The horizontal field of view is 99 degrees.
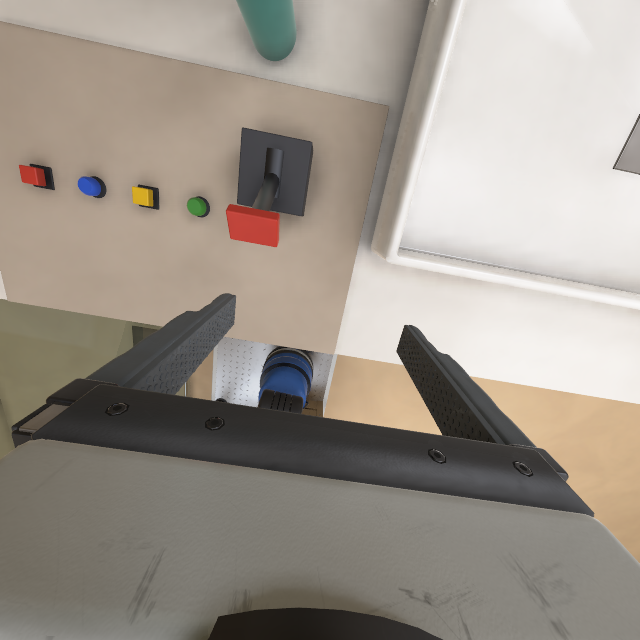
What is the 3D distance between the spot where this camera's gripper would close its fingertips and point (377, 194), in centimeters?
30.6

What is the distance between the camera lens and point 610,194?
407 millimetres

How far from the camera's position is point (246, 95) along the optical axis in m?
0.375

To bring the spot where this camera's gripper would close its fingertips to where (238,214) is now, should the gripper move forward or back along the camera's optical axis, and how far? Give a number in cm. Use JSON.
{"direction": "forward", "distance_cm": 7.3}

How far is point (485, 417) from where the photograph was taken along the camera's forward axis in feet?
0.361

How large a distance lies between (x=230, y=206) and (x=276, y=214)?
0.049 m

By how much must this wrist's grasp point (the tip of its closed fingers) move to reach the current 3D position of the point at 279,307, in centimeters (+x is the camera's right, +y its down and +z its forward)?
(-7.2, -2.6, 27.6)

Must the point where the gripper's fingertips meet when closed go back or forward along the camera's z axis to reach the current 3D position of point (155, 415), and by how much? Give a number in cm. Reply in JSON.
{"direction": "back", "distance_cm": 14.1}

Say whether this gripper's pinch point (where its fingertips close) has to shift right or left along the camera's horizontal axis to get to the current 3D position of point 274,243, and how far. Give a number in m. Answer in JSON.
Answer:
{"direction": "left", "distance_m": 0.051}

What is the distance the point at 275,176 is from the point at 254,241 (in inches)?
4.08

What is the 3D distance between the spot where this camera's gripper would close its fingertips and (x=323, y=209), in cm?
28.1

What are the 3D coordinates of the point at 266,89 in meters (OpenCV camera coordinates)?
(-0.074, -0.319, 0.372)

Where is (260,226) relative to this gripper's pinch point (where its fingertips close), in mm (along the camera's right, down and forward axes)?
(-64, -104, 83)

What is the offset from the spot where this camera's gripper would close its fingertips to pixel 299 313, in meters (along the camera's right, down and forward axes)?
(-0.036, -0.015, 0.279)

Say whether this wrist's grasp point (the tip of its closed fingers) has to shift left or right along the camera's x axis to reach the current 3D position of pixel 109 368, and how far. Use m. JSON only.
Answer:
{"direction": "left", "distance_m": 0.075}

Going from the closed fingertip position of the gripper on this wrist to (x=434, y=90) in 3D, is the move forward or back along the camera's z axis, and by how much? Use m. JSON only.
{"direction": "forward", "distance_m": 0.069}

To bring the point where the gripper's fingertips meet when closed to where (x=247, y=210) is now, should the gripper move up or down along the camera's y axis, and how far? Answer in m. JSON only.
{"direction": "up", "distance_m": 0.119}

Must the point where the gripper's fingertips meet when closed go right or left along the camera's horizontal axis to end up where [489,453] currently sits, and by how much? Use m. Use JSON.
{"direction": "right", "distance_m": 0.048}

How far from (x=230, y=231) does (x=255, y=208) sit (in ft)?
0.126

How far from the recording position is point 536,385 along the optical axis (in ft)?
1.777
